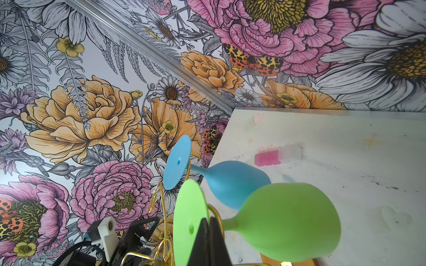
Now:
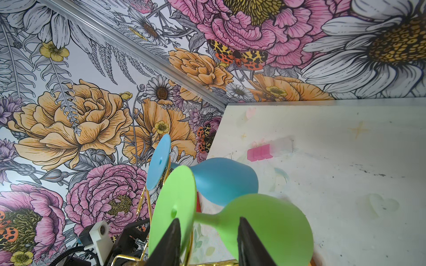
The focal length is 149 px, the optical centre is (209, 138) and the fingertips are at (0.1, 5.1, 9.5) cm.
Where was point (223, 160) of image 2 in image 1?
[236, 163]
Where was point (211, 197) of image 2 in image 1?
[225, 200]
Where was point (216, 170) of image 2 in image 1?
[229, 173]
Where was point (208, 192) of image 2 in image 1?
[222, 195]
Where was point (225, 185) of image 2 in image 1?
[238, 189]
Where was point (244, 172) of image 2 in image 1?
[257, 176]
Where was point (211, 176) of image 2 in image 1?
[225, 178]
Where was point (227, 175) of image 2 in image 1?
[240, 179]
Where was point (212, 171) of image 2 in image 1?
[225, 173]
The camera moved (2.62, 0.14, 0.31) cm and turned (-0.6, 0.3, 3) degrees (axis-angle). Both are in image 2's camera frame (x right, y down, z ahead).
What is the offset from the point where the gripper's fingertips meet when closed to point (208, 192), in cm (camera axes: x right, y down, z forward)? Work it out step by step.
Same point in image 1: (222, 195)
Lens distortion: small
Corrected for the turn = (222, 195) rotated by (0.6, -0.3, -3) degrees = (224, 192)
Shift in x = 224 - 208 = 16 px
Pixels from centre = 224 - 209 = 15 px
Depth = (focal length * move right - pixels from centre * move ahead) / shift = (149 * 2.62 - 15 * 0.31) / 16 = (390.38 - 4.65) / 16 = 385.73 / 16 = 24.1 cm
Right of the camera ~ -0.1 cm
Down from the camera ~ 8.1 cm
From the fingertips = (right, down, depth) - fingertips = (-0.1, 8.1, 24.1) - (0.1, 5.1, 9.5) = (-0.2, 3.0, 14.6) cm
Is that point where the fingertips would close? no
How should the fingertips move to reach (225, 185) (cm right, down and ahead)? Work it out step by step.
Same point in image 1: (238, 189)
Lens distortion: small
Corrected for the turn = (238, 189) rotated by (0.6, -0.3, -3) degrees = (240, 186)
Shift in x = 240 - 225 = 15 px
Pixels from centre = 240 - 209 = 31 px
Depth = (focal length * move right - pixels from centre * move ahead) / shift = (149 * 2.62 - 31 * 0.31) / 15 = (390.38 - 9.61) / 15 = 380.77 / 15 = 25.4 cm
Right of the camera ~ 2.8 cm
Down from the camera ~ 7.3 cm
From the fingertips = (right, down, depth) - fingertips = (2.8, 7.3, 25.4) - (0.1, 5.1, 9.5) = (2.7, 2.2, 15.9) cm
Is that point where the fingertips would close? no
